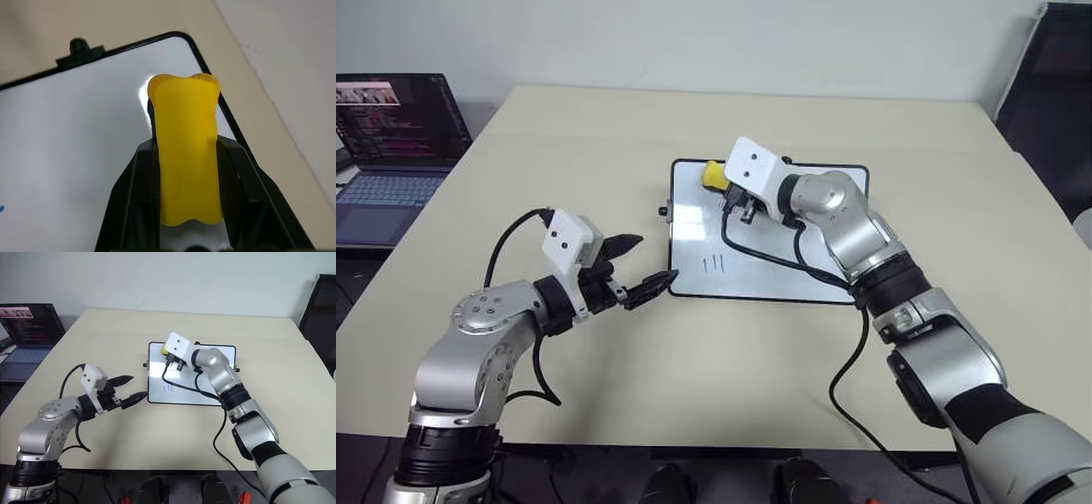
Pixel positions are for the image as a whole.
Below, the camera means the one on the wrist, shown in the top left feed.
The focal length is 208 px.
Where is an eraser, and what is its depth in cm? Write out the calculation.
Pixel: (186, 151)
Edges: (183, 78), (187, 220)
Apparent span = √((187 − 183)² + (220 − 78)²) = 142 px
Actual span ≈ 6.1 cm
Depth = focal length × actual span ÷ apparent span = 208 × 6.1 ÷ 142 = 8.9 cm
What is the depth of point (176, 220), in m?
0.084
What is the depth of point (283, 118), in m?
0.146
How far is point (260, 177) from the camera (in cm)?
6.8
